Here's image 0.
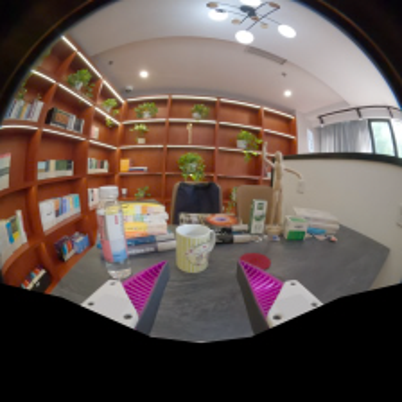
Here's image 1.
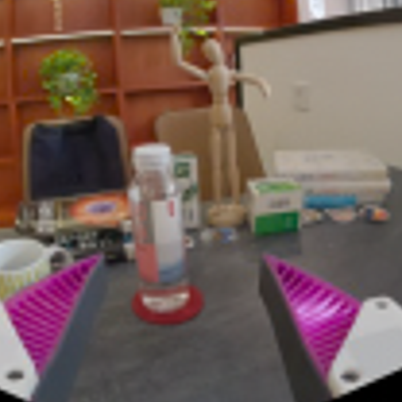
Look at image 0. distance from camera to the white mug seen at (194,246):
32.1 cm
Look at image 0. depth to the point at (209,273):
33.2 cm
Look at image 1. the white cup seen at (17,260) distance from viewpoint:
36.3 cm
